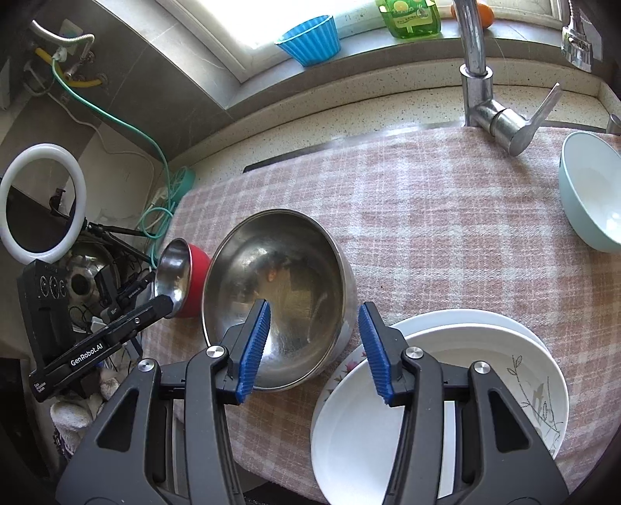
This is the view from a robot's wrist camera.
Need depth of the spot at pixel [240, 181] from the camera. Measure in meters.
0.378
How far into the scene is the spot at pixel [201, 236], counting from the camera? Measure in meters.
0.374
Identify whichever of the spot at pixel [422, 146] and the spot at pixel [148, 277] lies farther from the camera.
spot at pixel [148, 277]
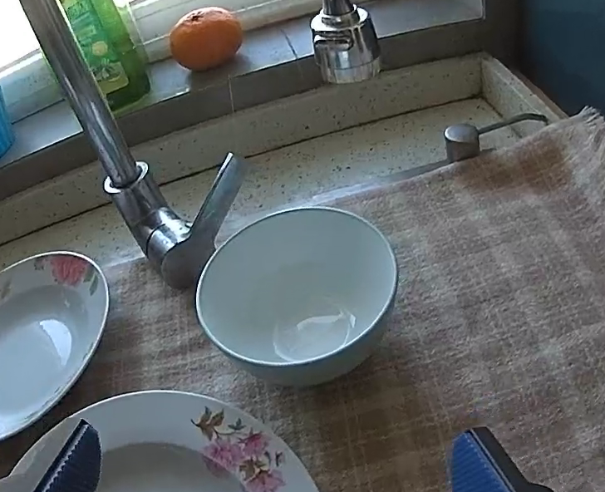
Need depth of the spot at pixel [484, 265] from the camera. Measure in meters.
0.326
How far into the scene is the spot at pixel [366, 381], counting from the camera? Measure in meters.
0.289
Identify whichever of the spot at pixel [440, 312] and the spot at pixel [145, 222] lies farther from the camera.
spot at pixel [145, 222]
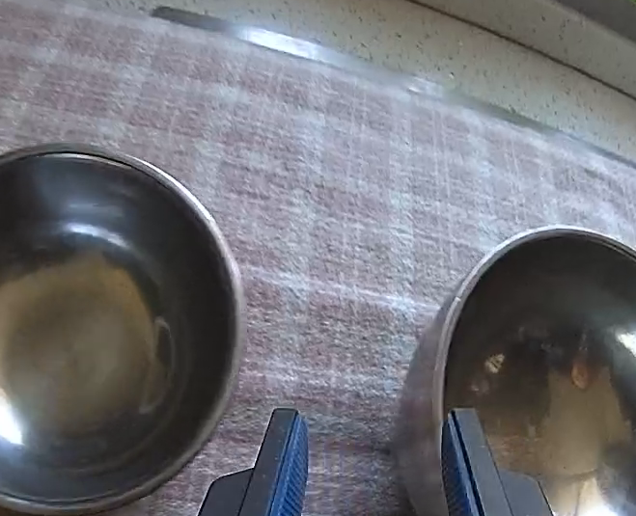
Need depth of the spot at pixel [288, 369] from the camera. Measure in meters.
0.230
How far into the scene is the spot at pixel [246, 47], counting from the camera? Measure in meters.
0.314
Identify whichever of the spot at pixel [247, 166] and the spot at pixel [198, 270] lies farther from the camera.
spot at pixel [247, 166]
